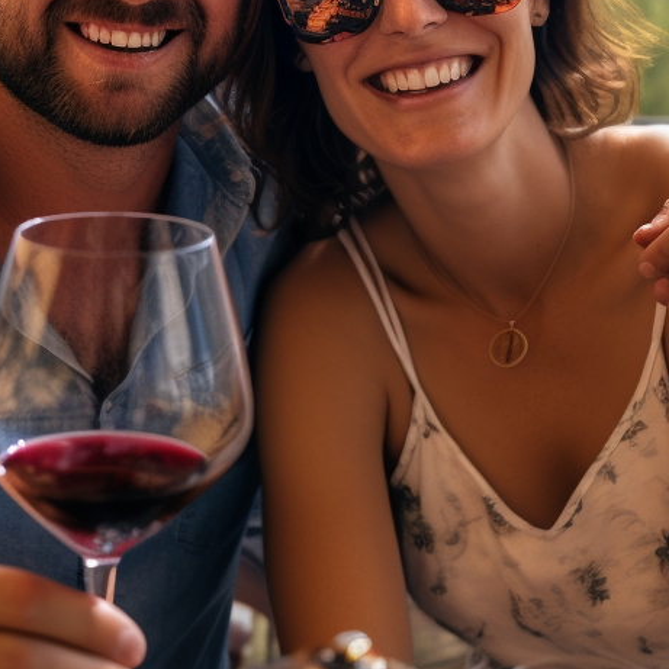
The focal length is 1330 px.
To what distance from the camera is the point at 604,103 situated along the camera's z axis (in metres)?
1.85

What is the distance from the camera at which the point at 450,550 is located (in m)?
1.66

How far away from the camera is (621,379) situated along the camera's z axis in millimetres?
1656

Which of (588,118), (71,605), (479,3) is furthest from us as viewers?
(588,118)

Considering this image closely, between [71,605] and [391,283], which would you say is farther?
[391,283]

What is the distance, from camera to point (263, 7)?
1671mm

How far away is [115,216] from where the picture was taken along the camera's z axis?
85 cm

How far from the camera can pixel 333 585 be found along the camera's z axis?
58.0 inches

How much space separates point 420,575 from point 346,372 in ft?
0.93

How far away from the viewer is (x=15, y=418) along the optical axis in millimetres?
811

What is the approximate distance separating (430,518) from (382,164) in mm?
455

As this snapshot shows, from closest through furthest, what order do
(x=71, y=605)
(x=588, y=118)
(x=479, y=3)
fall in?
(x=71, y=605) < (x=479, y=3) < (x=588, y=118)

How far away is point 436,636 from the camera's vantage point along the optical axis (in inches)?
102

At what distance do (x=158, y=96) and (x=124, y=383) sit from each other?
0.88 meters

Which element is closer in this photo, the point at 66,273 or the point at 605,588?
the point at 66,273

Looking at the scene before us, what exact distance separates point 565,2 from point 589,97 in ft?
0.47

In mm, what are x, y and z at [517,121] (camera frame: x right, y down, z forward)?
(240, -281, 1746)

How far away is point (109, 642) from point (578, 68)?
1.27m

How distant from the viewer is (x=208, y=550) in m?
1.61

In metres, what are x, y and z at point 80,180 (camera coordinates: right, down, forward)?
(-0.33, -0.20, 1.70)

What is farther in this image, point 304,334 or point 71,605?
point 304,334

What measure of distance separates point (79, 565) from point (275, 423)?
0.27 meters

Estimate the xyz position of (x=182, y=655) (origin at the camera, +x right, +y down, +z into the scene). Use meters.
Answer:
(-0.19, 0.39, 1.66)
